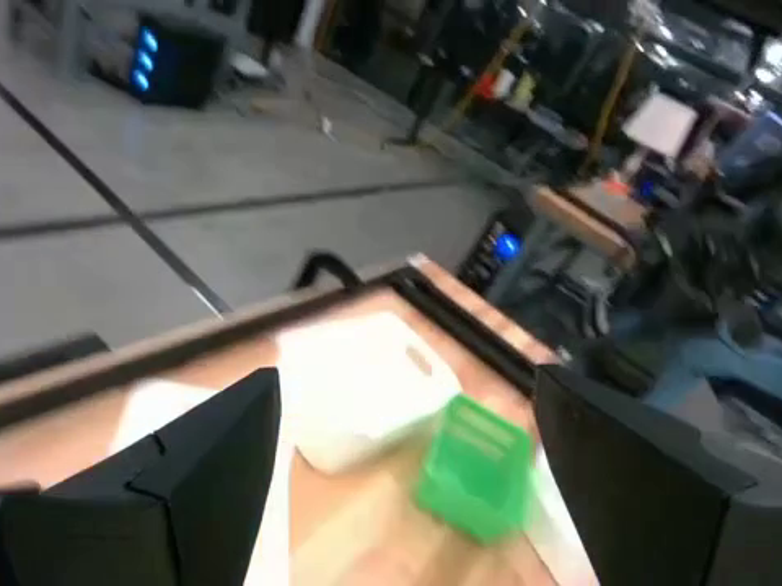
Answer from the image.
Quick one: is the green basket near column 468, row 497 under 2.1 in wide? Nope
